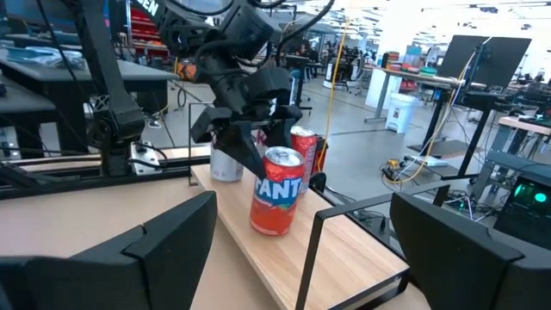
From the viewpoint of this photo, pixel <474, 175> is 299.3 cm away.
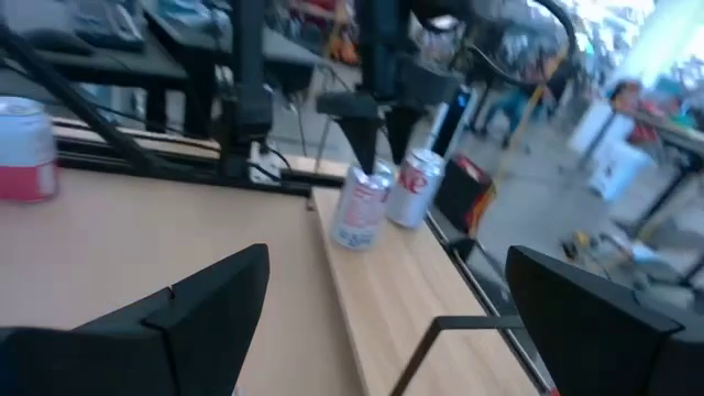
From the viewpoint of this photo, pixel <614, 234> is 326.6 cm away.
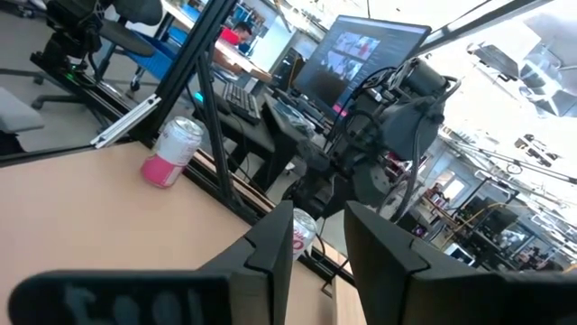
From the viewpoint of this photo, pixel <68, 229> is 34.8 cm away.
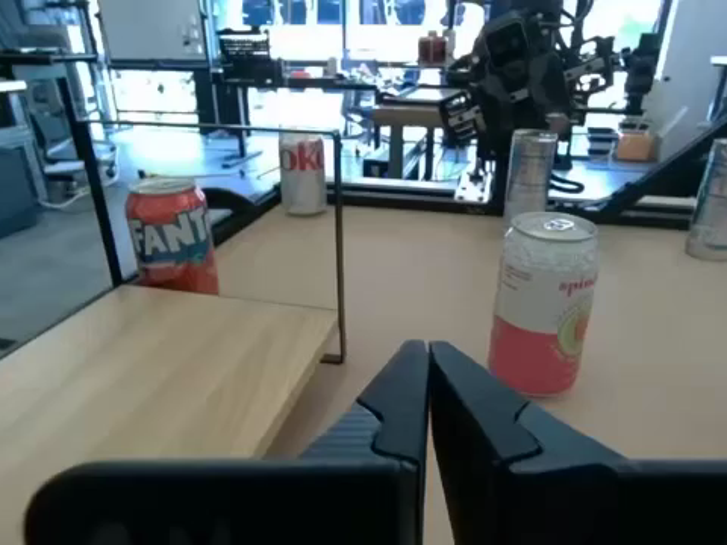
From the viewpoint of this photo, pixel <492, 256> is 59.1 cm away.
